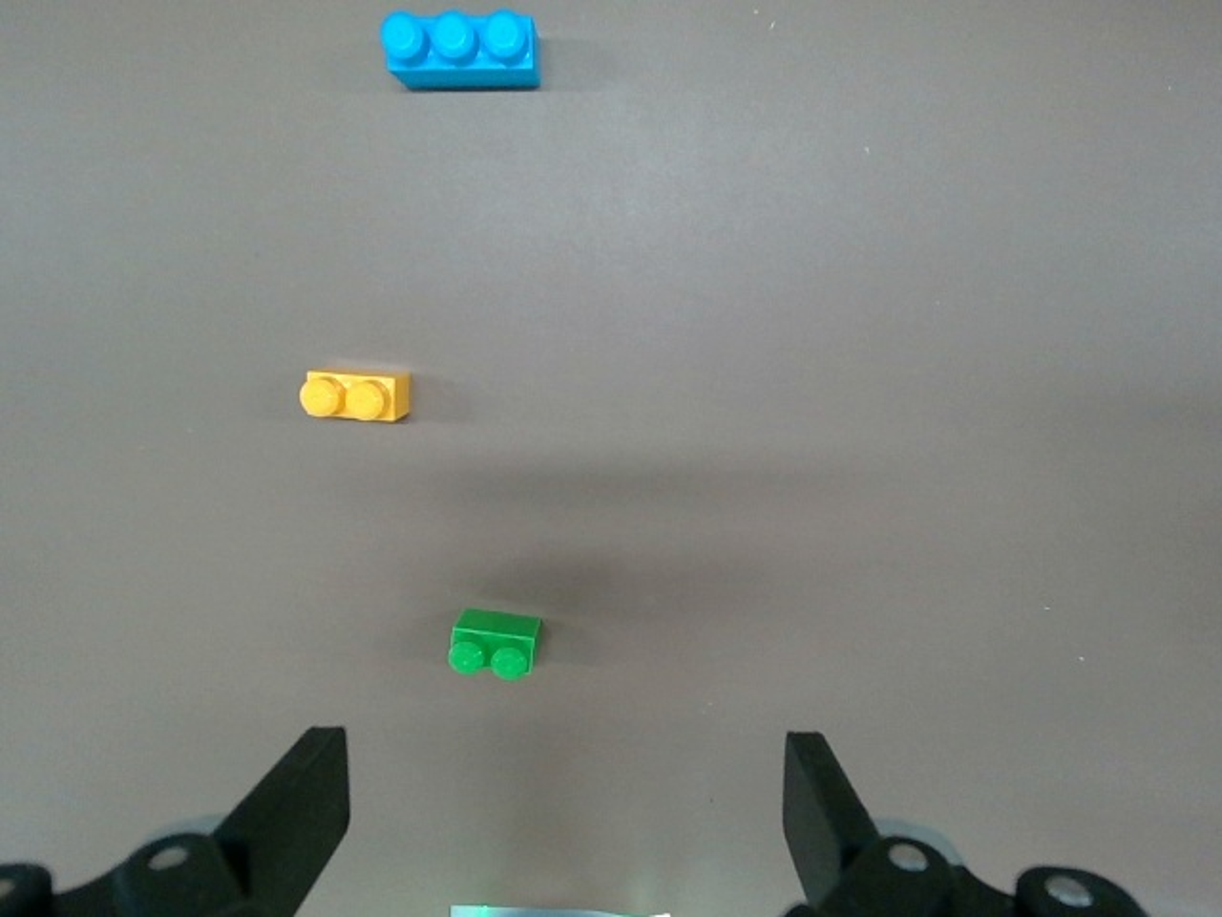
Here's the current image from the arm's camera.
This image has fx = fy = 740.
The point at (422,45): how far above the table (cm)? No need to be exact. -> 5 cm
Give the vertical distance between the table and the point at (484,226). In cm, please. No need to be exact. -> 0 cm
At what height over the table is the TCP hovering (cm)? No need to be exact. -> 40 cm
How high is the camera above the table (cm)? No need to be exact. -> 54 cm
